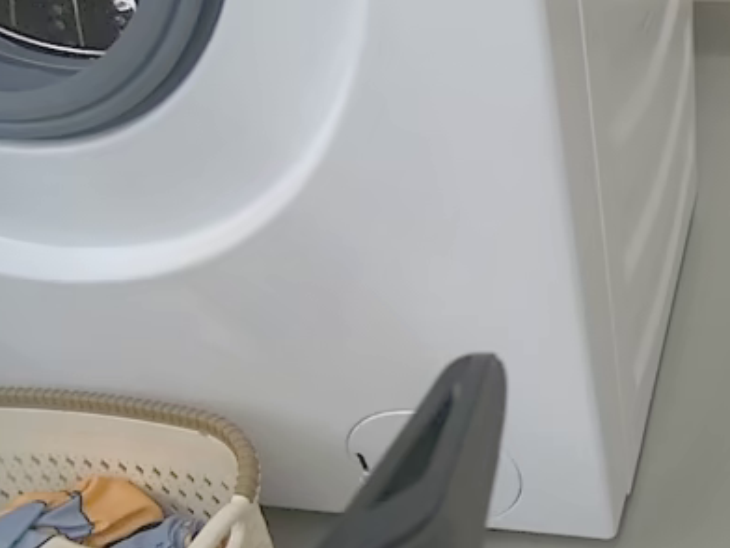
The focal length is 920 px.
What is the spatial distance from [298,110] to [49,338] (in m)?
0.248

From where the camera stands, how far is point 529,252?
442mm

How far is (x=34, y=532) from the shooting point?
0.609 meters

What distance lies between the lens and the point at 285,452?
2.027 feet

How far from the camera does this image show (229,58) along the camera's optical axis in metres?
0.453

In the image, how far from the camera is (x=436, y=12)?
380mm

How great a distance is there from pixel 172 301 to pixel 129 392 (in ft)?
0.324

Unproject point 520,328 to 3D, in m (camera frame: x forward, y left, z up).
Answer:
(0.475, -0.078, -0.029)

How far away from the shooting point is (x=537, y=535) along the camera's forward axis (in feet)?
2.033

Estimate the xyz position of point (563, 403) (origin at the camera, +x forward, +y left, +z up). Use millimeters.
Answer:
(503, -107, -72)

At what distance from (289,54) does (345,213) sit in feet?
0.262

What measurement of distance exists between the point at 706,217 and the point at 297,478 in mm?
437

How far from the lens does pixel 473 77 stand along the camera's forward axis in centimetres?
39.2

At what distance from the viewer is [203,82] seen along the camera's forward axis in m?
0.470

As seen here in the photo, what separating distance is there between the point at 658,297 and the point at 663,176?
9.2cm

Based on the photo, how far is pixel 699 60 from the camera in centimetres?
105.1

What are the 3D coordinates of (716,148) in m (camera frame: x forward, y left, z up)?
(0.901, -0.355, 0.130)

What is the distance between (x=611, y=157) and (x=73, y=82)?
0.264 m
